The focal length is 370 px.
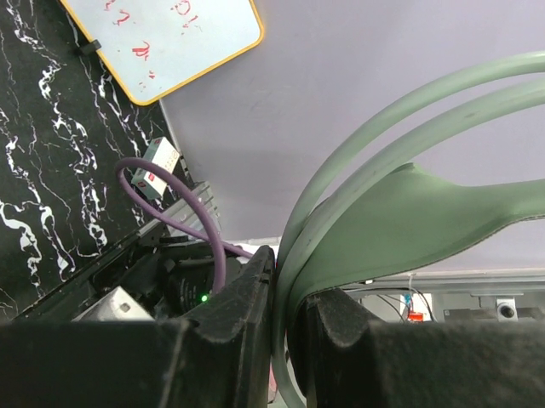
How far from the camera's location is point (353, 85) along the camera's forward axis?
0.70m

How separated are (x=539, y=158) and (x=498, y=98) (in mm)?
764

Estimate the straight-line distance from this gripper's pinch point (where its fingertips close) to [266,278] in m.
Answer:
0.04

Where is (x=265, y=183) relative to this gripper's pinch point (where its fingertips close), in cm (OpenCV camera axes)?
(-2.1, -6.7, 70.9)

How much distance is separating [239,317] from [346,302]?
26 millimetres

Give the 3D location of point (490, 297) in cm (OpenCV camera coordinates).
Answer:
(48.2, 20.9, 78.4)

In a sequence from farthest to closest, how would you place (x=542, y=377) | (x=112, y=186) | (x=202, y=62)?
(x=202, y=62) → (x=112, y=186) → (x=542, y=377)

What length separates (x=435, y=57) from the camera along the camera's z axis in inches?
25.18

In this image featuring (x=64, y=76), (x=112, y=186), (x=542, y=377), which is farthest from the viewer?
(x=112, y=186)

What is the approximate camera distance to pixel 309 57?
70.3 centimetres

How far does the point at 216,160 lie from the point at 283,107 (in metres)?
0.21

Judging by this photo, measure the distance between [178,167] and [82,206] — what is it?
26.9cm

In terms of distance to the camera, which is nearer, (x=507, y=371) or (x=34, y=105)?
(x=507, y=371)

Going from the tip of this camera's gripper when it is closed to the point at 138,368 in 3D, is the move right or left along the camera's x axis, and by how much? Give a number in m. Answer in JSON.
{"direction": "left", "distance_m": 0.017}

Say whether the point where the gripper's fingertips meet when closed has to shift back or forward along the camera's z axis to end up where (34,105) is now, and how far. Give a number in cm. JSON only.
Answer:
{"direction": "forward", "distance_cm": 38.9}

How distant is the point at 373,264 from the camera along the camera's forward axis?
0.10 m

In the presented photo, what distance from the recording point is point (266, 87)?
754 millimetres

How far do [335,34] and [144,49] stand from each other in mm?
341

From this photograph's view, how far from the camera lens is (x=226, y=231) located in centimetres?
95.9

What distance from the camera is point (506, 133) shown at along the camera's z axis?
68.5 cm

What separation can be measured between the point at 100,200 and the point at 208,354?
64.9cm

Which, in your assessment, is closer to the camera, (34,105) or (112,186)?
(34,105)

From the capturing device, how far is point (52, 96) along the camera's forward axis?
566 millimetres

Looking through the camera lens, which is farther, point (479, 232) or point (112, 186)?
point (112, 186)

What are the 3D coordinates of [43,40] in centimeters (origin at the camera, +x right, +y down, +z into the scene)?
(-34.0, -24.3, 56.1)

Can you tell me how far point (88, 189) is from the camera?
606 mm

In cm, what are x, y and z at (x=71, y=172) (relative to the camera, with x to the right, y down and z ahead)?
(-30.9, -4.9, 57.9)
